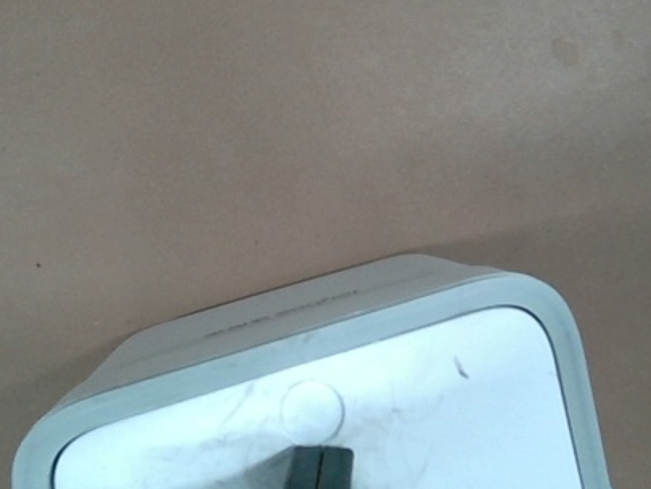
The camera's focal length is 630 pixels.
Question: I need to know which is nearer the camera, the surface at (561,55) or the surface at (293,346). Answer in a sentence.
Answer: In this photo, of the surface at (561,55) and the surface at (293,346), the one closer to the camera is the surface at (293,346).

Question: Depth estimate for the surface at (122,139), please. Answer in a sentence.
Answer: From the look of it, the surface at (122,139) is 25.7 cm from the camera.

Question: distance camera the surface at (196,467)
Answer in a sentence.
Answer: The surface at (196,467) lies at roughly 14.9 cm from the camera.

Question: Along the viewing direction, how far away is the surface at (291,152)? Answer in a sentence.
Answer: The surface at (291,152) is at a depth of 26.5 cm.

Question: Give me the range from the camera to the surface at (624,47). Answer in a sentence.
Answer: The z-distance from the camera to the surface at (624,47) is 27.9 cm.

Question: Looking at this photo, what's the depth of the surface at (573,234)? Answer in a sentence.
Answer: The surface at (573,234) appears at a camera distance of 28.2 cm.

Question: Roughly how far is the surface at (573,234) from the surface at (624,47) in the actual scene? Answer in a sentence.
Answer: The distance separating the surface at (573,234) and the surface at (624,47) is roughly 8.7 cm.

